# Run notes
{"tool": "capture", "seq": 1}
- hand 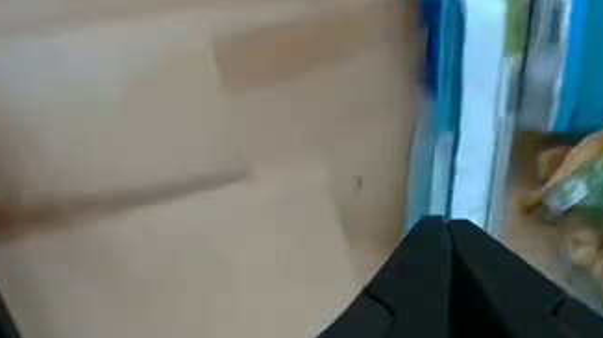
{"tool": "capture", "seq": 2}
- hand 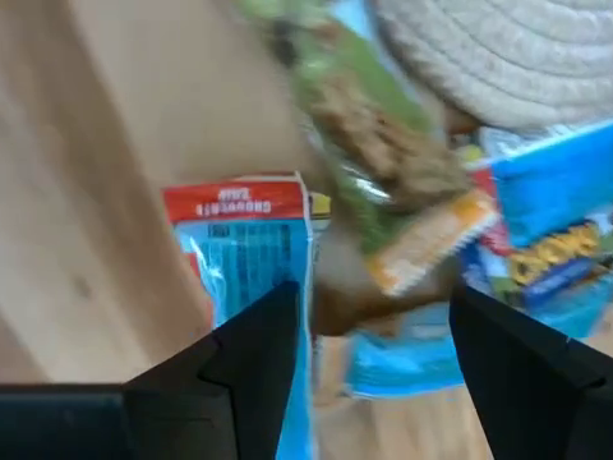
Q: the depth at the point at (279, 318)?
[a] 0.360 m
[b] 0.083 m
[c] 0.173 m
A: [b]
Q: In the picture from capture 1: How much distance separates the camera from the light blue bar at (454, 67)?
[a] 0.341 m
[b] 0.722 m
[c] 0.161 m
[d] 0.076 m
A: [c]
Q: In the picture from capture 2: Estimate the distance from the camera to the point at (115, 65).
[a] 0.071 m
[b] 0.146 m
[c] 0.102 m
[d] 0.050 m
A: [c]
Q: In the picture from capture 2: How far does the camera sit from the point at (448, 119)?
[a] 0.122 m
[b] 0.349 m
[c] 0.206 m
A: [a]
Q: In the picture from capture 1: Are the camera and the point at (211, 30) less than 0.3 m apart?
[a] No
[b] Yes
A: [b]
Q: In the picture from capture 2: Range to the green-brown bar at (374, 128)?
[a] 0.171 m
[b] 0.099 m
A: [b]
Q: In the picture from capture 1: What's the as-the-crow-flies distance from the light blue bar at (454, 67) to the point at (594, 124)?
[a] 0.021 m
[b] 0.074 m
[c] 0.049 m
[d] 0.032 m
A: [c]
